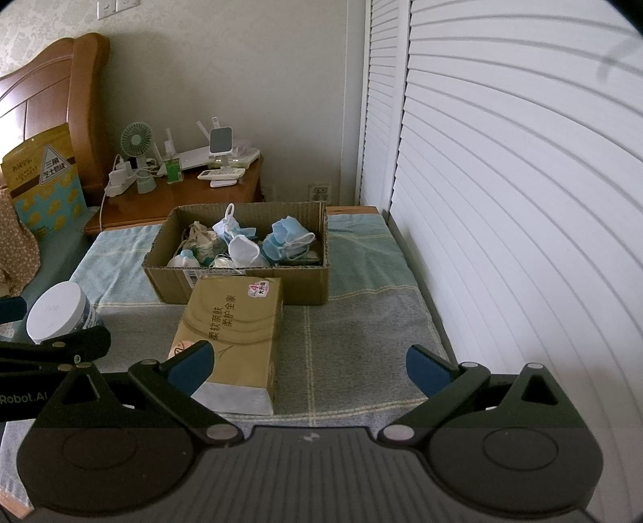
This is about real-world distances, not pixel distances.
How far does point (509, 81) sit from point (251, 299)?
31.3cm

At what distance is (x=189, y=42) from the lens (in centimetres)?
67.1

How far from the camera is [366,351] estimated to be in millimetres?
307

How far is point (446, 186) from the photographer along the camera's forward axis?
1.049 feet

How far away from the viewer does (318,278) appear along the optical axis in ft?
1.075

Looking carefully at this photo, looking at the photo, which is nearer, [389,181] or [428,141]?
[428,141]

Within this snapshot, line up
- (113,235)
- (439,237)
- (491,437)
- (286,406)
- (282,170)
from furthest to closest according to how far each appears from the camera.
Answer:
1. (282,170)
2. (113,235)
3. (439,237)
4. (286,406)
5. (491,437)

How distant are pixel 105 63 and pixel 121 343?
3.058 feet

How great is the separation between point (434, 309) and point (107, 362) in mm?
420

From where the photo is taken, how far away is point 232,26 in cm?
65.6

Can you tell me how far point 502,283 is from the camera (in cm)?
22.5

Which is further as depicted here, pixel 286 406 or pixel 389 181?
pixel 389 181

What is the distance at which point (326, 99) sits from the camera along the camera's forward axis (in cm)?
84.1

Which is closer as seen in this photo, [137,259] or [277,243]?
[277,243]

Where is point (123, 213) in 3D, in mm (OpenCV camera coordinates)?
(-502, -172, 677)

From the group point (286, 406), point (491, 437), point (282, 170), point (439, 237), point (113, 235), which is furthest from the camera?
point (282, 170)

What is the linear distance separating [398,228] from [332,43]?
0.673 m

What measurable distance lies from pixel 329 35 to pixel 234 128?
1.437ft

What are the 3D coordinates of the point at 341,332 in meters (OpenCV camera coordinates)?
(0.034, 0.060, 0.329)

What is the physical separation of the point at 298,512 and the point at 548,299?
8.51 inches

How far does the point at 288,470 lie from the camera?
4.6 centimetres

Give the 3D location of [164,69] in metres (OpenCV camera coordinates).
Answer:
(-0.476, -0.675, 0.714)

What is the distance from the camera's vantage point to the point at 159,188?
0.772m
